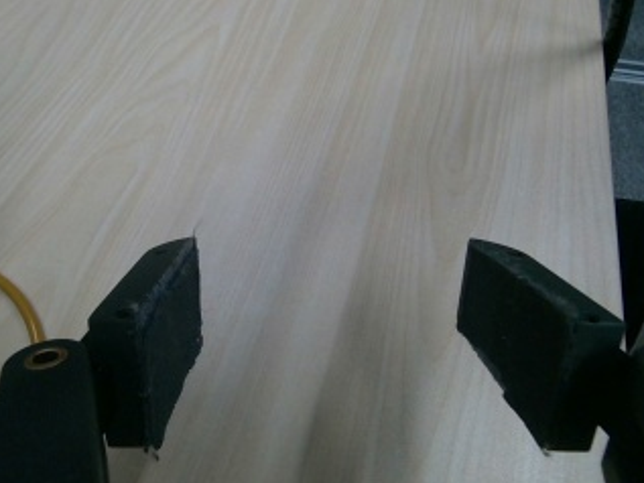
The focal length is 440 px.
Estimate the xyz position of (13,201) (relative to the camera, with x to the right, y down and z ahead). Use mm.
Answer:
(-161, -21, 218)

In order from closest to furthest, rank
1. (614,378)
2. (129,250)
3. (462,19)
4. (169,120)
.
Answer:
(614,378)
(129,250)
(169,120)
(462,19)

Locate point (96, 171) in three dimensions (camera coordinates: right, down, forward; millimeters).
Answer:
(-120, -37, 227)

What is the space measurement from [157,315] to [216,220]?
13.8 cm

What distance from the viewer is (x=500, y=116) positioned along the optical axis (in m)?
0.240

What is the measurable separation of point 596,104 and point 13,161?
31.8 cm

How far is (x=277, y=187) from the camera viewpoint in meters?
0.218

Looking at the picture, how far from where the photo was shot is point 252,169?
22.4cm

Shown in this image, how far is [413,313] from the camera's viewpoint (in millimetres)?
183

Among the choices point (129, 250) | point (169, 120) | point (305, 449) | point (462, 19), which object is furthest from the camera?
point (462, 19)

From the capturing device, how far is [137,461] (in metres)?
0.155

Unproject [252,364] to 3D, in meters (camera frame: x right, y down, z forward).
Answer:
(-0.027, 0.049, 0.173)

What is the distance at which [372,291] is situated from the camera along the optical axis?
18.9 centimetres

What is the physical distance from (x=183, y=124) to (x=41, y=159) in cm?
8.0

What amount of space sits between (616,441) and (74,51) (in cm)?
33.9

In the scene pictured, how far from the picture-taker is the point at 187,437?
0.521 ft

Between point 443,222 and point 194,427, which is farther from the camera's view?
point 443,222

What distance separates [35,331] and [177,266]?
0.132 m

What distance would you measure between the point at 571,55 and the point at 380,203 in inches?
6.17

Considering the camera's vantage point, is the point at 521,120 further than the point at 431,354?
Yes

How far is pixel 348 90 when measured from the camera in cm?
25.4

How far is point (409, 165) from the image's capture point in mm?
224

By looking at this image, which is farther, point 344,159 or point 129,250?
point 344,159
